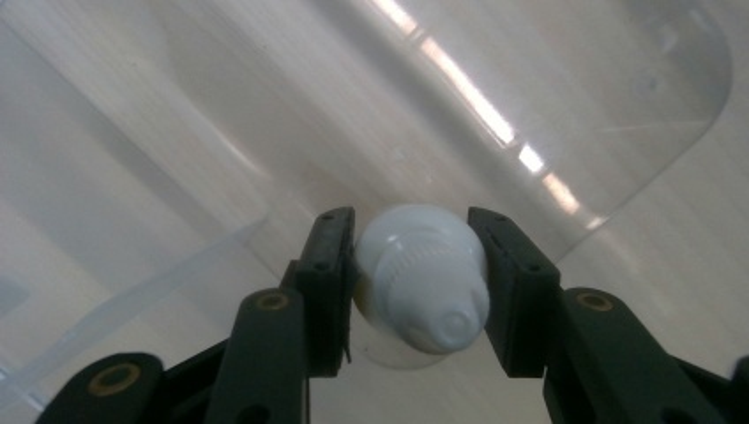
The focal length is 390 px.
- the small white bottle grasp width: 27mm
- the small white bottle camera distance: 72mm
